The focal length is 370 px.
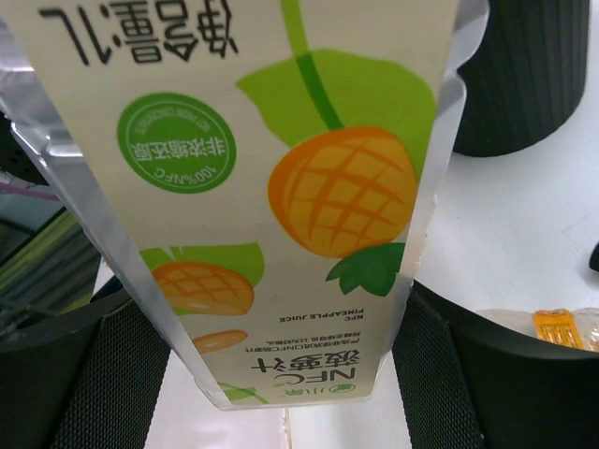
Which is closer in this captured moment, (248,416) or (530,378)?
(530,378)

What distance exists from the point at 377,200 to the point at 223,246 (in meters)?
0.037

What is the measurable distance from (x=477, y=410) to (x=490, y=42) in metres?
0.347

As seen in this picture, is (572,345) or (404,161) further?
(572,345)

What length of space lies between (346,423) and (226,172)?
1.410ft

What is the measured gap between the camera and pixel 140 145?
70mm

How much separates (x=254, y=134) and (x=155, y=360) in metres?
0.088

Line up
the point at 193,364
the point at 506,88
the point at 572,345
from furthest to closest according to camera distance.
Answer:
the point at 506,88 → the point at 572,345 → the point at 193,364

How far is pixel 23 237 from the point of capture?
10.864 feet

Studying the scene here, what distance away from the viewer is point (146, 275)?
0.092 m

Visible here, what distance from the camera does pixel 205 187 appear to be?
7.6cm

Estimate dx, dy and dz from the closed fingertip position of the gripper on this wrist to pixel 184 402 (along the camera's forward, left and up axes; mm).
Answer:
(441, 180, -263)

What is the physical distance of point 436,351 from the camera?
88 millimetres

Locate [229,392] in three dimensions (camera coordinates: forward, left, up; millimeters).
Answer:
(138, 26, -61)

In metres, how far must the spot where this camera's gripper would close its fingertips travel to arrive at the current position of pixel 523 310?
0.328

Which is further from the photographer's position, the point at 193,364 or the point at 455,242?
the point at 455,242

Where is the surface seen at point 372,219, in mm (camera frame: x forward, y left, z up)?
(84, -17, 2)

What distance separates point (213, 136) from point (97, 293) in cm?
100.2

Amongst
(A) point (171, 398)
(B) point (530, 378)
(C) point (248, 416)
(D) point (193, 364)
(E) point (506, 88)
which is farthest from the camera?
(A) point (171, 398)

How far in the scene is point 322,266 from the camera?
3.65 inches

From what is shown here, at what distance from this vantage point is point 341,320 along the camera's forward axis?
4.25 inches

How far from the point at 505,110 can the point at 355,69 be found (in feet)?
1.323

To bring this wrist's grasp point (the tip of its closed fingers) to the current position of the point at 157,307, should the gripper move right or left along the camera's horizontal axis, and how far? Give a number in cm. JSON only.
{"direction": "left", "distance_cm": 3.3}

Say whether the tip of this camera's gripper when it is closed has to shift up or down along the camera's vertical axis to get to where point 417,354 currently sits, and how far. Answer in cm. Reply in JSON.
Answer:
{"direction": "down", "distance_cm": 1.9}

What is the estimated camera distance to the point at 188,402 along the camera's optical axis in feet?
1.918

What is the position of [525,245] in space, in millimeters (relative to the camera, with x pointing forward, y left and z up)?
(395, -245, -17)

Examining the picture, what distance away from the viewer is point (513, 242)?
0.404 meters
